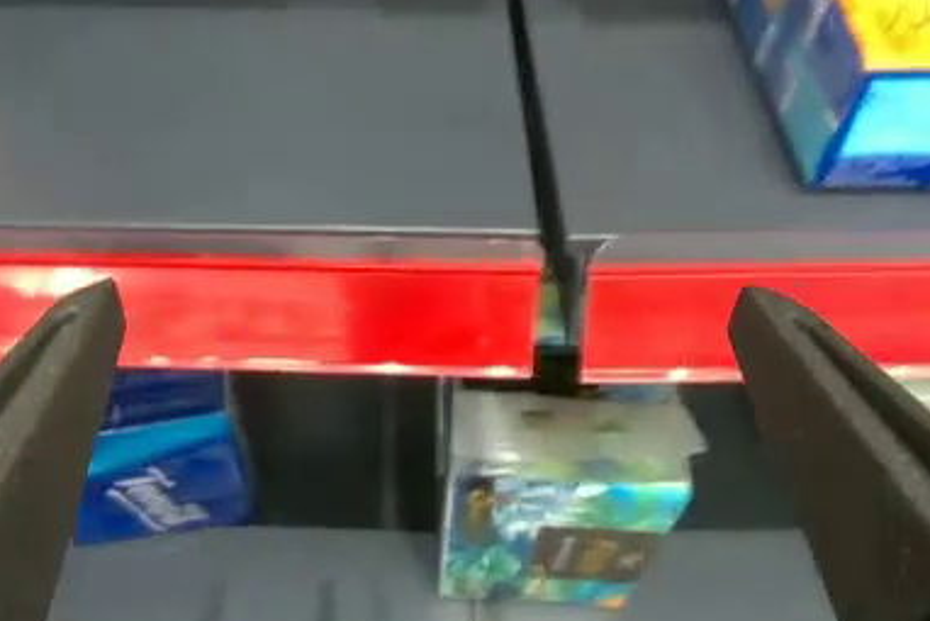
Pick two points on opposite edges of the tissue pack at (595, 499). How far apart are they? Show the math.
Physical span ≈ 13.4 cm
Edge pixels: (448, 490), (686, 505)
Span in the image = √((686 − 448)² + (505 − 490)²) = 238 px
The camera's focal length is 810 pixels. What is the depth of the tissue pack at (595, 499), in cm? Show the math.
Distance = focal length × physical span ÷ span in the image = 810 × 13.4 ÷ 238 = 45.6 cm
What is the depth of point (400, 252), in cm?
25.4
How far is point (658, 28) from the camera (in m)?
0.325
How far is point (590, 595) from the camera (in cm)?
57.9
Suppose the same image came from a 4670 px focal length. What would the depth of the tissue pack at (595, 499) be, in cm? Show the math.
Distance = focal length × physical span ÷ span in the image = 4670 × 13.4 ÷ 238 = 262.9 cm
